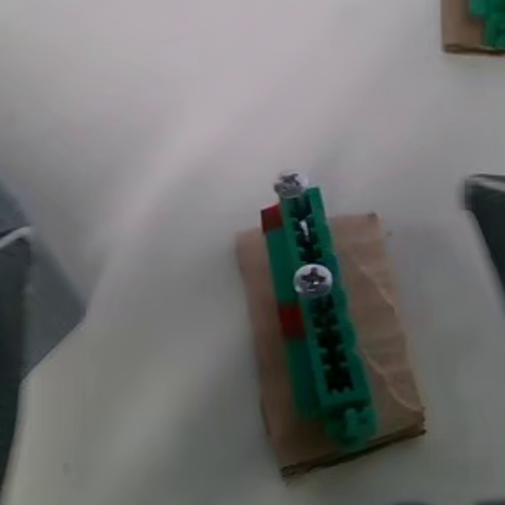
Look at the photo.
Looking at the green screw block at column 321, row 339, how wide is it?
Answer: Measured across, the green screw block at column 321, row 339 comes to 12mm.
